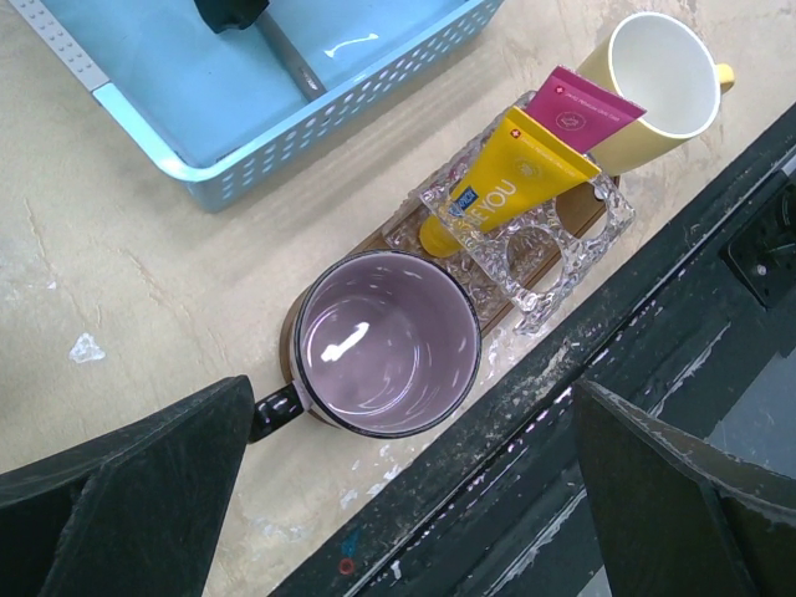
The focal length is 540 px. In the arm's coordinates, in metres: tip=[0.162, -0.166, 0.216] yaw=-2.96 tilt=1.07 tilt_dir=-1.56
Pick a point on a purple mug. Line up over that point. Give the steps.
Purple mug: pixel (384, 338)
Spot straight below the gripper: (332, 400)
Error right in the image ≈ 0.031 m
Error up in the image ≈ 0.038 m
Image right, in the arm's axes = (cos(yaw), sin(yaw)) = (cos(-2.96), sin(-2.96)) = (-0.984, -0.181)
Image up, in the arm's axes = (-sin(yaw), cos(yaw)) = (0.181, -0.984)
Move = error right · image right + error up · image up = 0.031 · (-0.984, -0.181) + 0.038 · (0.181, -0.984) = (-0.024, -0.043) m
Goal = tip + move = (0.162, -0.166) + (-0.024, -0.043) = (0.138, -0.209) m
Distance to move = √((-0.024)² + (-0.043)²) = 0.049 m
Already lined up (within 0.02 m)? 0.049 ≥ 0.02, so no
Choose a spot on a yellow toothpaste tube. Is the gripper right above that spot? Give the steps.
Yellow toothpaste tube: pixel (527, 168)
Spot straight below the gripper: (332, 400)
Error right in the image ≈ 0.067 m
Error up in the image ≈ 0.101 m
Image right, in the arm's axes = (cos(yaw), sin(yaw)) = (cos(-2.96), sin(-2.96)) = (-0.984, -0.181)
Image up, in the arm's axes = (-sin(yaw), cos(yaw)) = (0.181, -0.984)
Move = error right · image right + error up · image up = 0.067 · (-0.984, -0.181) + 0.101 · (0.181, -0.984) = (-0.048, -0.112) m
Goal = tip + move = (0.162, -0.166) + (-0.048, -0.112) = (0.114, -0.278) m
Distance to move = √((-0.048)² + (-0.112)²) = 0.122 m
Lined up (within 0.02 m)? 0.122 ≥ 0.02, so no
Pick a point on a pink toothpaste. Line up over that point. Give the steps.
Pink toothpaste: pixel (578, 111)
Spot straight below the gripper: (332, 400)
Error right in the image ≈ 0.090 m
Error up in the image ≈ 0.129 m
Image right, in the arm's axes = (cos(yaw), sin(yaw)) = (cos(-2.96), sin(-2.96)) = (-0.984, -0.181)
Image up, in the arm's axes = (-sin(yaw), cos(yaw)) = (0.181, -0.984)
Move = error right · image right + error up · image up = 0.090 · (-0.984, -0.181) + 0.129 · (0.181, -0.984) = (-0.065, -0.143) m
Goal = tip + move = (0.162, -0.166) + (-0.065, -0.143) = (0.097, -0.309) m
Distance to move = √((-0.065)² + (-0.143)²) = 0.157 m
Already lined up (within 0.02 m)? 0.157 ≥ 0.02, so no
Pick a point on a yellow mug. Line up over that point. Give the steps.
Yellow mug: pixel (652, 65)
Spot straight below the gripper: (332, 400)
Error right in the image ≈ 0.189 m
Error up in the image ≈ 0.216 m
Image right, in the arm's axes = (cos(yaw), sin(yaw)) = (cos(-2.96), sin(-2.96)) = (-0.984, -0.181)
Image up, in the arm's axes = (-sin(yaw), cos(yaw)) = (0.181, -0.984)
Move = error right · image right + error up · image up = 0.189 · (-0.984, -0.181) + 0.216 · (0.181, -0.984) = (-0.147, -0.247) m
Goal = tip + move = (0.162, -0.166) + (-0.147, -0.247) = (0.015, -0.413) m
Distance to move = √((-0.147)² + (-0.247)²) = 0.287 m
Already lined up (within 0.02 m)? 0.287 ≥ 0.02, so no
